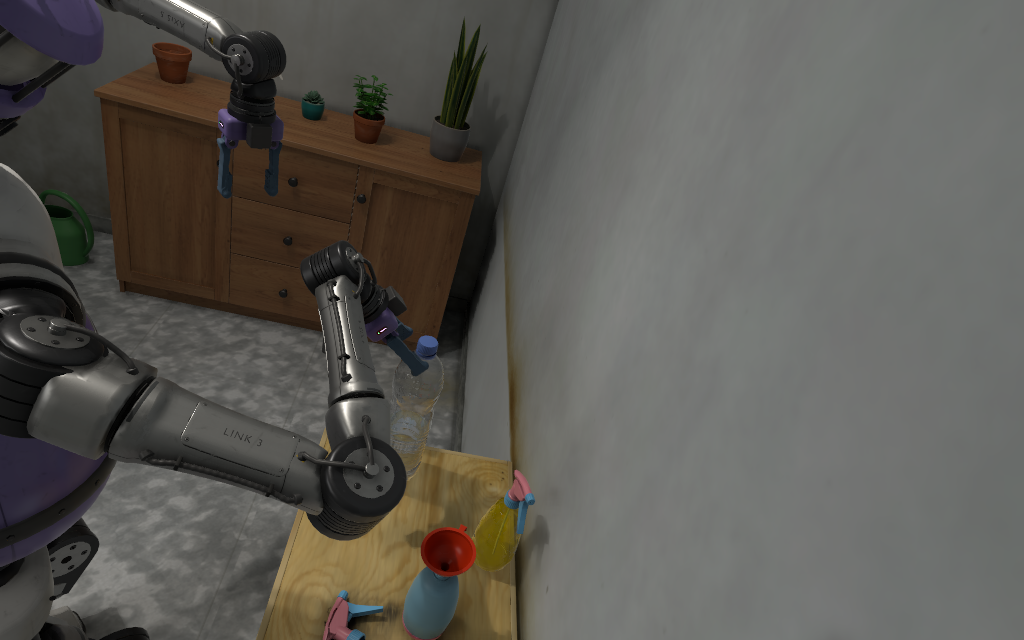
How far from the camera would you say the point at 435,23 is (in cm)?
227.9

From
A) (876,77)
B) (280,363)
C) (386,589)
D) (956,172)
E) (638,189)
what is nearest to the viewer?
(956,172)

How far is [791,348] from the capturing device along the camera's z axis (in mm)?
482

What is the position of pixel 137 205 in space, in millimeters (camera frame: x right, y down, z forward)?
(-1374, -420, 2227)

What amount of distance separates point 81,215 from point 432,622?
2331 millimetres

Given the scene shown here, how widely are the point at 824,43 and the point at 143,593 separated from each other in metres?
1.862

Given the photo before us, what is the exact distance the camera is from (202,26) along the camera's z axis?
0.869 meters

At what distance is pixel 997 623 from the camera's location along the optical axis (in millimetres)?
287

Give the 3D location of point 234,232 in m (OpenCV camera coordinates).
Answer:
(-1.046, -0.330, 2.289)

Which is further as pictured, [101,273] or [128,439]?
[101,273]

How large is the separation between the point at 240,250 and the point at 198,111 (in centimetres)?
51.6

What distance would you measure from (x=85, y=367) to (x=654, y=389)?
0.589 m

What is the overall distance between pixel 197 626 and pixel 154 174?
151.5cm

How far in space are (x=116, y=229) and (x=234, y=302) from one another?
1.586ft

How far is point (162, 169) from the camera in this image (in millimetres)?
2153

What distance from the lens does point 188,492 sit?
1827mm

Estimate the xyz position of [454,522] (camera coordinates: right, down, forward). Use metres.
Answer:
(-0.108, 0.381, 1.142)

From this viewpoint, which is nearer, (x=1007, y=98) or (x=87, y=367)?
(x=1007, y=98)

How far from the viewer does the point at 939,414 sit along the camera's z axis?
341 mm

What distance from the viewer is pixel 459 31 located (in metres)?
2.297

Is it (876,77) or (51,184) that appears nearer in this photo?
(876,77)

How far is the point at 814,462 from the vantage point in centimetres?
42.9

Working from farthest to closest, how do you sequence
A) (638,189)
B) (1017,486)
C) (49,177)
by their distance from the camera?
1. (49,177)
2. (638,189)
3. (1017,486)
